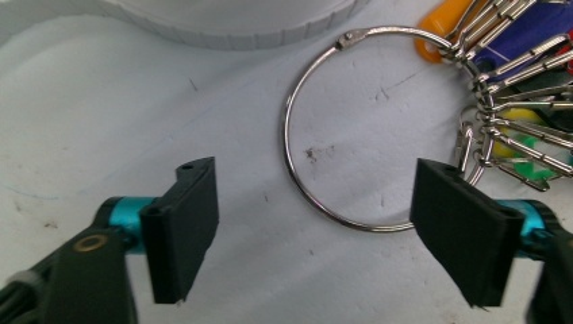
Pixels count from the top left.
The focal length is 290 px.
Prompt: How far away does pixel (31,78) sit from the point where this was shot?
Response: about 4.7in

Prompt: Pixel (129,64) is how far from the camera?
Response: about 4.8in

Prompt: What is the direct line distance between pixel (285,292) and pixel (468,126)?
Response: about 4.2in

